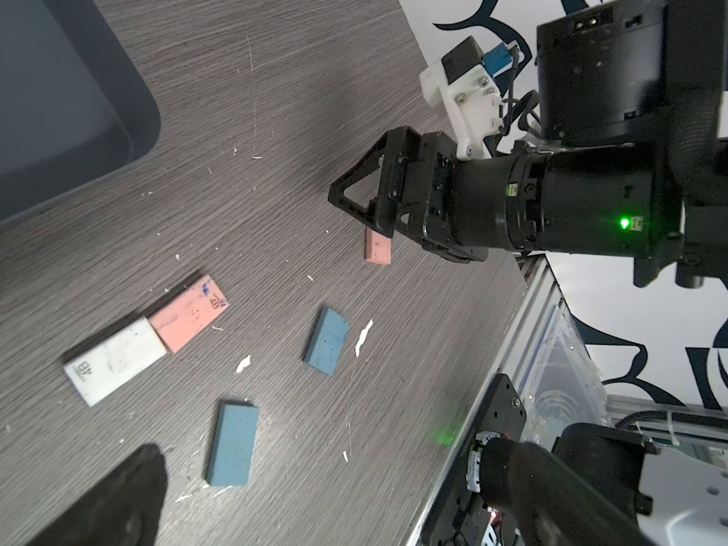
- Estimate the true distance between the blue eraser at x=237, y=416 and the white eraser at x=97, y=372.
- 87 mm
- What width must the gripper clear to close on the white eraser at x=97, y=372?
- 24 mm
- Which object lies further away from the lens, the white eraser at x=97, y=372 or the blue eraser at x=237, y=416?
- the blue eraser
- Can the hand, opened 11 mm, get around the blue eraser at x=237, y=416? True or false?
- false
